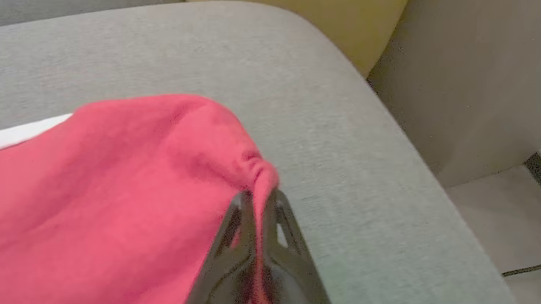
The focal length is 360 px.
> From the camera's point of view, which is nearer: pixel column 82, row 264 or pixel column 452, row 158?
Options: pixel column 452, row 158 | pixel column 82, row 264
pixel column 82, row 264
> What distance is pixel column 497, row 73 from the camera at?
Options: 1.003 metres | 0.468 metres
0.468 metres
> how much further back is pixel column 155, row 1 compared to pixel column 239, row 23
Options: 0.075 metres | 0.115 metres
0.115 metres
